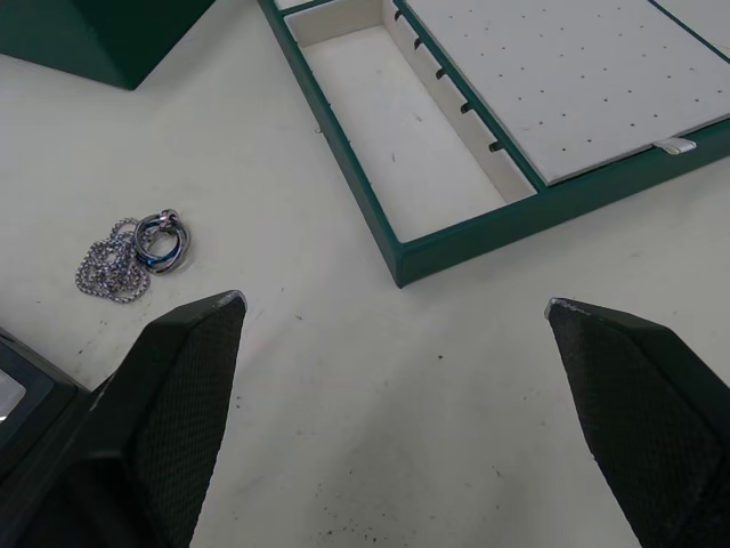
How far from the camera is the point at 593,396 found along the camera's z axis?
0.084m

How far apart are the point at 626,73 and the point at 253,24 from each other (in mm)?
186

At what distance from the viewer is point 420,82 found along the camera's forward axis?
209mm

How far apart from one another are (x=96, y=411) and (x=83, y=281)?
0.134 metres

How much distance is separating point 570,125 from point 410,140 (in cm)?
6.4

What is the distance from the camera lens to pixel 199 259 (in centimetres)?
17.4

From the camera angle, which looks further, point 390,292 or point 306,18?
point 306,18

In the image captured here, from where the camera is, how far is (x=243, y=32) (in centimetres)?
24.0

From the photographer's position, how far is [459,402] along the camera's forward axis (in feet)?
0.463

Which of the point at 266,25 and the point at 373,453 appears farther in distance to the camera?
the point at 266,25

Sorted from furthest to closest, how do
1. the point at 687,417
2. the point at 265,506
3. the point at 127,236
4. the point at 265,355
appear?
the point at 127,236
the point at 265,355
the point at 265,506
the point at 687,417

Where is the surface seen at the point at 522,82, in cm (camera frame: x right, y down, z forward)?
(6.4, -7.6, 17.7)

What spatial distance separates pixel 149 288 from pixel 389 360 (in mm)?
95

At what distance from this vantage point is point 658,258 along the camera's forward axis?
162 mm

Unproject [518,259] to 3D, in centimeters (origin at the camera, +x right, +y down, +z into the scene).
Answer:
(5.7, -0.5, 16.5)

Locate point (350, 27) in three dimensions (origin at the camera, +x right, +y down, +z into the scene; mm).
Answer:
(-6, -124, 225)

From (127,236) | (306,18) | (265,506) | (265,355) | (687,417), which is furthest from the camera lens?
(306,18)

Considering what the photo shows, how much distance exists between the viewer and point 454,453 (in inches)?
5.28

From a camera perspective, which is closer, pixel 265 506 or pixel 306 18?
pixel 265 506

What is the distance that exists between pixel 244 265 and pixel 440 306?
0.075m

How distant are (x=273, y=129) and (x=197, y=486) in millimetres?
165

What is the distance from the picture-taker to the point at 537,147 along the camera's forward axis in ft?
0.527

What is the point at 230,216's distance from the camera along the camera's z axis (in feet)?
0.598
